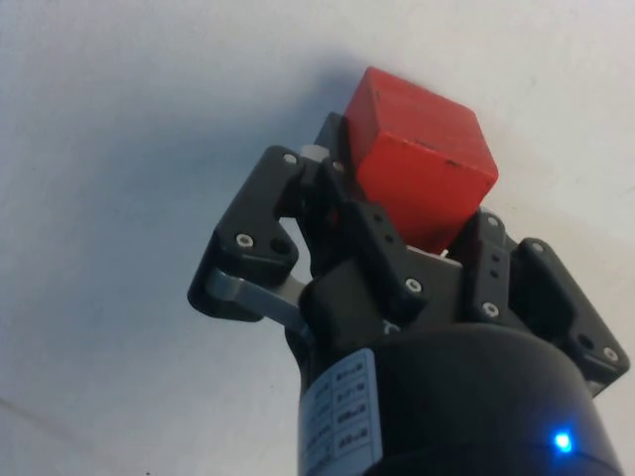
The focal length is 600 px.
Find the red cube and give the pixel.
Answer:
[418, 158]

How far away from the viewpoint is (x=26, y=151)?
0.961 ft

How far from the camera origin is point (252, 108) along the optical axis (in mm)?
276

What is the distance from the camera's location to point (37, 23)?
25.4 centimetres

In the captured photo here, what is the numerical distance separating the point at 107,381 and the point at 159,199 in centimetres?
15.6

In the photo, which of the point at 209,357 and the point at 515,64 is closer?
the point at 515,64

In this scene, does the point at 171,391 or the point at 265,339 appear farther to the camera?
the point at 171,391

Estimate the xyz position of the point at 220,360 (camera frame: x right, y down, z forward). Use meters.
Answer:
(-0.063, 0.072, 0.386)

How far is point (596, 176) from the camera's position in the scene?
0.30 metres

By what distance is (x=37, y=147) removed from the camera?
0.29 meters

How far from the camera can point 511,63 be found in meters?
0.26

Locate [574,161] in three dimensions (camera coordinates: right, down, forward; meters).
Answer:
(0.123, -0.042, 0.292)

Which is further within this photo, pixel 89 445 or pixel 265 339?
pixel 89 445

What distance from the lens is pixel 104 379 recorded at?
399mm

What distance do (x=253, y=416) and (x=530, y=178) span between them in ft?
0.81

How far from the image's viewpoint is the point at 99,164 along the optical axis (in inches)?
11.67

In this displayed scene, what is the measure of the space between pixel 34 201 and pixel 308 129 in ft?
0.48

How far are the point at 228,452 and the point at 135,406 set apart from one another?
8.1 cm
